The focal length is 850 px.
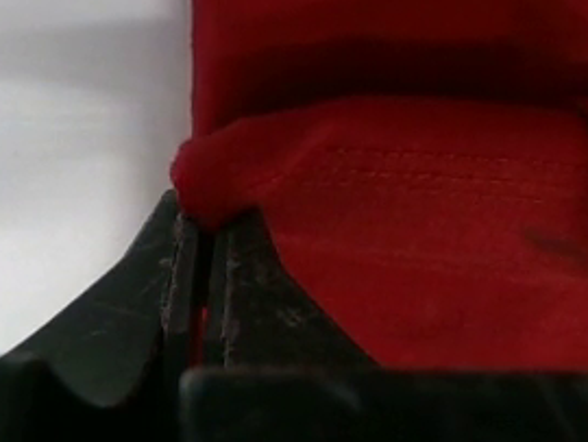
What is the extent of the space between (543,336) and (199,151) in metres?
0.101

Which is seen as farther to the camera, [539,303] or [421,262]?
[539,303]

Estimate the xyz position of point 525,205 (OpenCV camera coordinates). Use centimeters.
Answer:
(4.0, -0.3, 15.1)

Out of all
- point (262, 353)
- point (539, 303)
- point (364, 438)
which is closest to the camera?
point (364, 438)

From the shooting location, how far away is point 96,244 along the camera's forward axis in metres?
0.185

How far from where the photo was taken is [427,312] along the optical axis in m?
0.185

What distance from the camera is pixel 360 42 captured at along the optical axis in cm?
14.8

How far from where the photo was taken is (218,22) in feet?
0.460

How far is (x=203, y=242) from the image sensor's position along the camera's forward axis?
115 mm

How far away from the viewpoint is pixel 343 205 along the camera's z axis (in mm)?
147

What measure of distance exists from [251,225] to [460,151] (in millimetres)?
44

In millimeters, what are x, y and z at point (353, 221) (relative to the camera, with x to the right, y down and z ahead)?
(10, 0, 149)

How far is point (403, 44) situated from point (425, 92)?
1.2 cm

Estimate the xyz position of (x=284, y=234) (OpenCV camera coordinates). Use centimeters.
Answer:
(-0.2, 0.2, 15.0)

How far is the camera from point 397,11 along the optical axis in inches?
5.75

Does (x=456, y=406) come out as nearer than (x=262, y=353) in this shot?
Yes

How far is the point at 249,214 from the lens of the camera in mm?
127

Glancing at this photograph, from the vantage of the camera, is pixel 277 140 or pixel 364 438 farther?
pixel 277 140

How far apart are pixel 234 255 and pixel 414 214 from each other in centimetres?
5.0

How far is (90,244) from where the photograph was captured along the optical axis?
7.27 inches

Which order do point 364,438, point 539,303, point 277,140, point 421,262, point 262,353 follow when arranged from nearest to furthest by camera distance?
point 364,438, point 262,353, point 277,140, point 421,262, point 539,303

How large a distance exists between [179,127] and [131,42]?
22mm

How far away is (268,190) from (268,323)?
0.055 m
